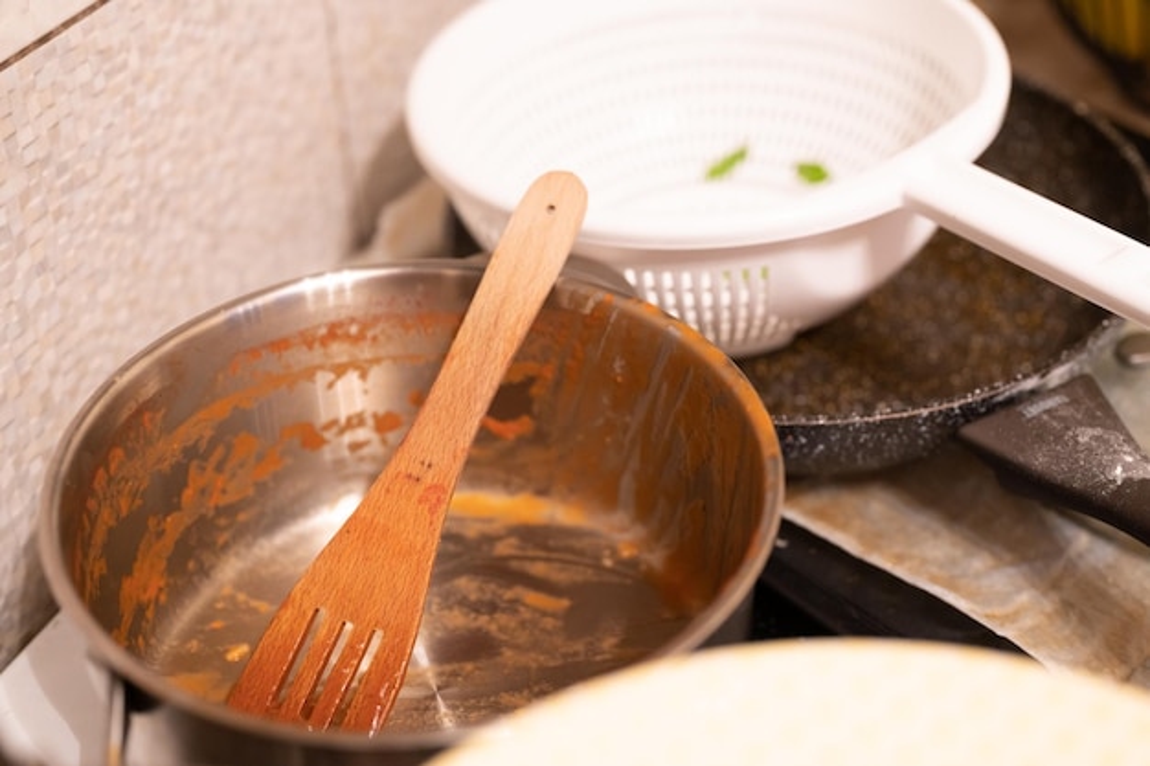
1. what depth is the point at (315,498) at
86.1 cm.
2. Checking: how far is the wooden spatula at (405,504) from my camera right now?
76.6 cm.
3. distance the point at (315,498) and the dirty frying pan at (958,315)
30.6 cm.
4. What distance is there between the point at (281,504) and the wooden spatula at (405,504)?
10.4 cm.
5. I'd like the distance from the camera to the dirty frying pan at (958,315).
95.4 cm.
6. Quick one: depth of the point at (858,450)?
82.2 cm.
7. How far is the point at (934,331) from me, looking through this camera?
94.8 cm.
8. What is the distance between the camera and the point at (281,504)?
85.3 cm.
